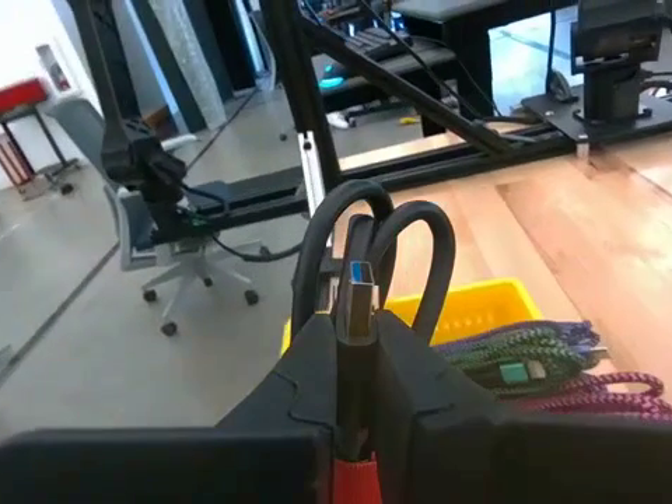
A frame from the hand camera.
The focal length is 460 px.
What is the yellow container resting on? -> The wooden tabletop
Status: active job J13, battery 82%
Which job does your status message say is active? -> J13
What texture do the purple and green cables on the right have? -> Braided
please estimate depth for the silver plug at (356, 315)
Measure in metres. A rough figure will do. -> 0.1
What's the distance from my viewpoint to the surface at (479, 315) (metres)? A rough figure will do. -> 0.3
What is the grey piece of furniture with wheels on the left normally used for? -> Sitting on
